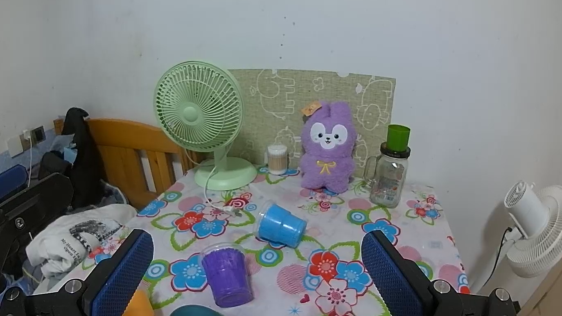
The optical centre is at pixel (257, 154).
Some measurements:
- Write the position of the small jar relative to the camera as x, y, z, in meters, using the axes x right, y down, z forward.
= 0.057, 0.002, 0.692
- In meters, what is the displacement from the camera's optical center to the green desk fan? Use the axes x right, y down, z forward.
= -0.114, -0.074, 0.533
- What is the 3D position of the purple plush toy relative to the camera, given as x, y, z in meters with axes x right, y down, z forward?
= 0.165, -0.028, 0.580
